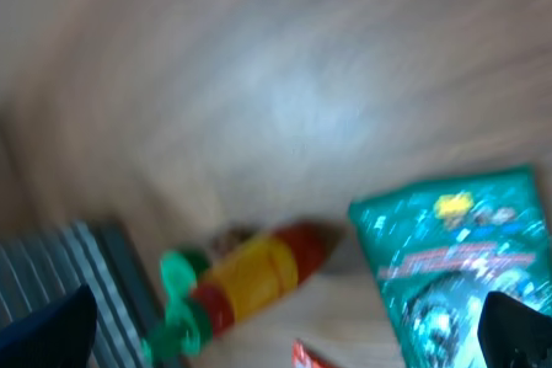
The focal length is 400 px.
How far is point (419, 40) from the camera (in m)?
0.284
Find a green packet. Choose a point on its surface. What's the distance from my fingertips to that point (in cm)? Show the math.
Where the fingertips would meet: at (286, 310), depth: about 9.5 cm
Green packet: at (454, 232), depth: about 28.8 cm
Ahead = object depth - fingertip depth = 28.8 - 9.5 = 19.3 cm
Right of the fingertips: about 12.1 cm
Down from the fingertips: about 1.4 cm
Total distance = sqrt(ahead^2 + right^2 + down^2) = sqrt(19.3^2 + 12.1^2 + 1.4^2) = 22.8 cm
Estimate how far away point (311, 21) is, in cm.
33.5
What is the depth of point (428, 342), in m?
0.325
